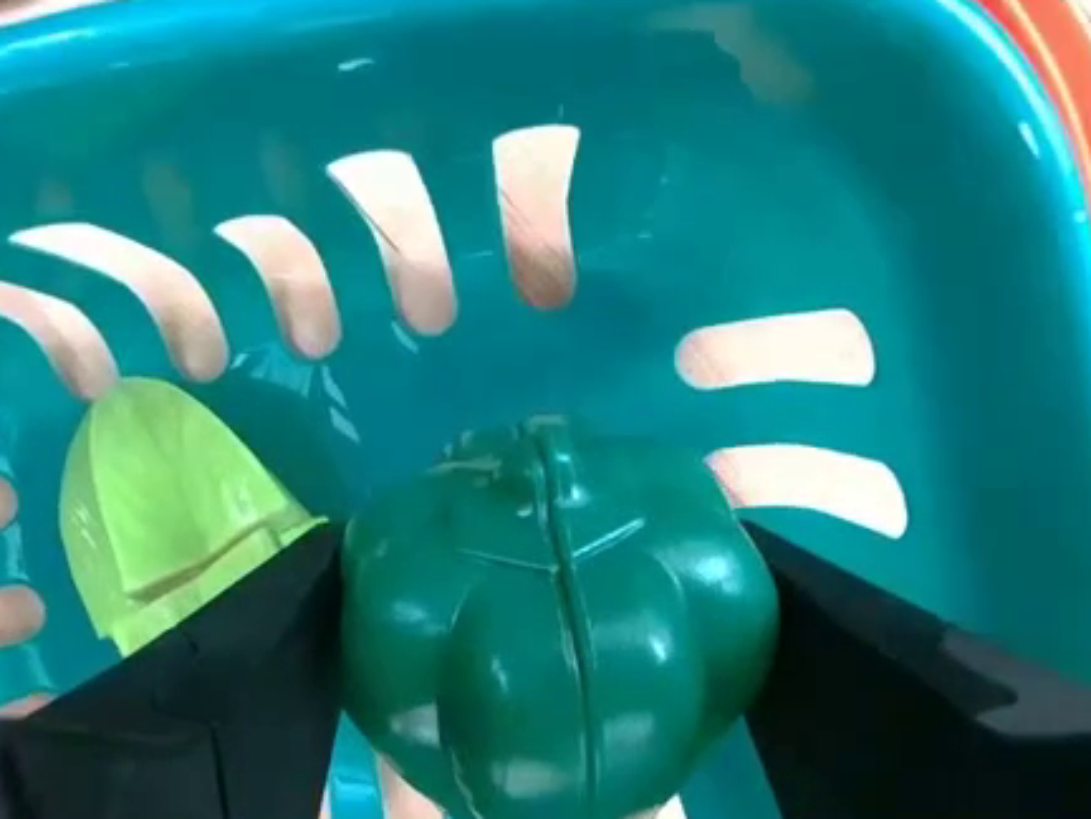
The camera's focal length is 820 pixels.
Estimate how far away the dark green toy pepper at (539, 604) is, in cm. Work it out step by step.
Physical size ≈ 4.1 cm
Endpoints: (401, 486), (705, 745)
Size in the image = √((705 - 401)² + (745 - 486)²) = 399 px
Depth = focal length · physical size / size in the image = 820 · 4.1 / 399 = 8.4 cm
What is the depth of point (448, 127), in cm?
11.6
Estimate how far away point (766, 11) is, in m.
0.09
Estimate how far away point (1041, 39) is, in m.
0.12
